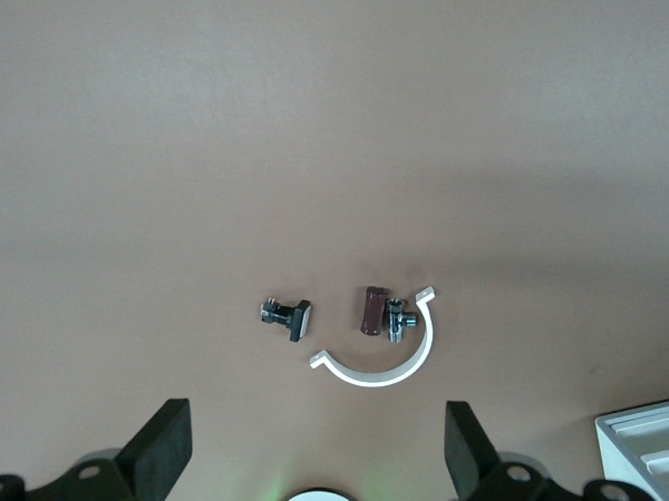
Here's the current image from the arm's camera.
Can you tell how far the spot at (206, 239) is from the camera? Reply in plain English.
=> Somewhere near 0.580m.
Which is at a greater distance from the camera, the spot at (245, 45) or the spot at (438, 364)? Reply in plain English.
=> The spot at (438, 364) lies farther out.
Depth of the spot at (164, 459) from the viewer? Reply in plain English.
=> 0.129m or so.
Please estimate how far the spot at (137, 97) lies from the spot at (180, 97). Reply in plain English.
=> That's roughly 0.053m.
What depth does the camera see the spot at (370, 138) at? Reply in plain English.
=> Maybe 0.532m.
